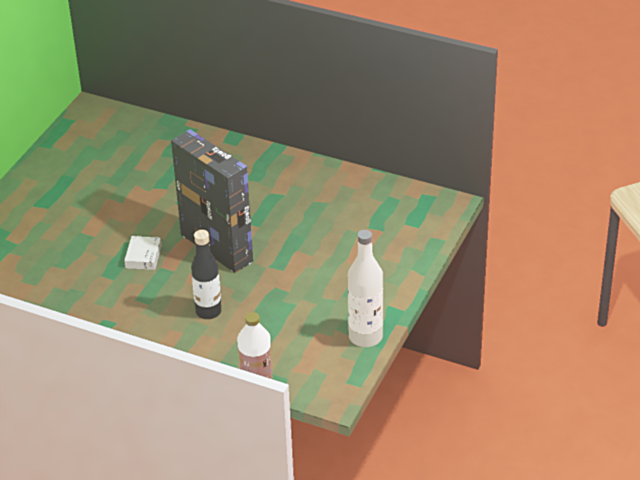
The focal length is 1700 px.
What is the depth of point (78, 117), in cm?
443.9
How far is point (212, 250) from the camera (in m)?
3.998
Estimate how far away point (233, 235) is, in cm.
389.6
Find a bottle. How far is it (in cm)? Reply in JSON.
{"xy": [254, 347], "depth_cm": 358.2}
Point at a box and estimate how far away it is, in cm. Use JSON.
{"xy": [213, 199], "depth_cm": 387.4}
